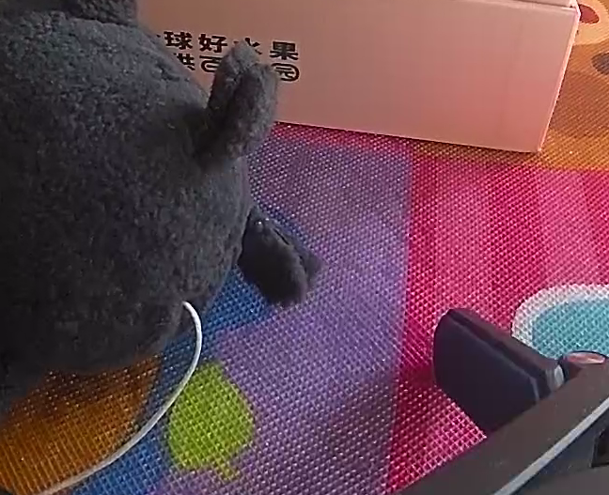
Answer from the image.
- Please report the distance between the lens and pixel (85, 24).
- 114 millimetres.
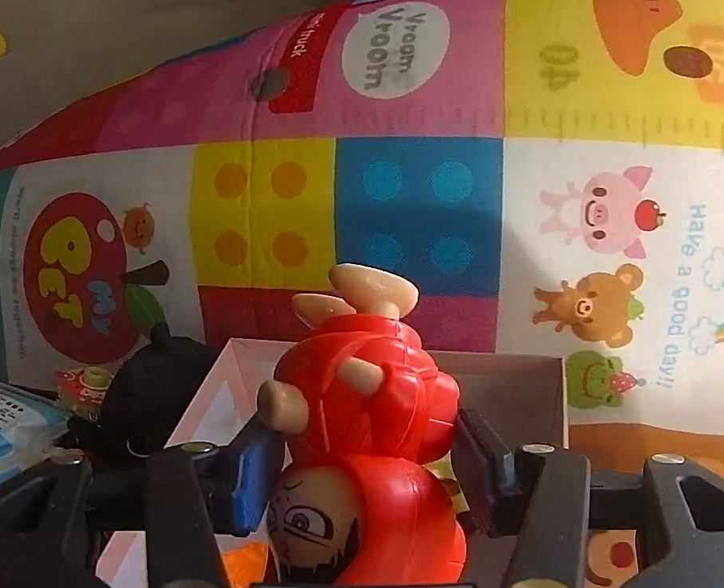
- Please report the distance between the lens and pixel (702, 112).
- 294 millimetres.
